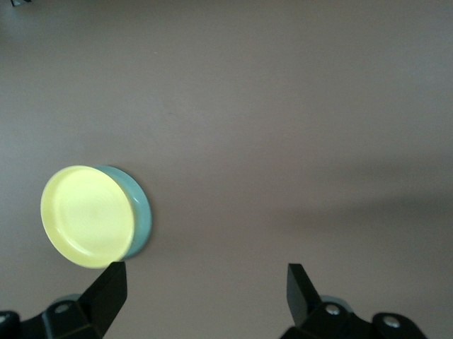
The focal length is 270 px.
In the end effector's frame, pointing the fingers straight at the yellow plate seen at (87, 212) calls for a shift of 23.7 cm to the left and 5.1 cm down.
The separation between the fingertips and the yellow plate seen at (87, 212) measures 40.0 cm.
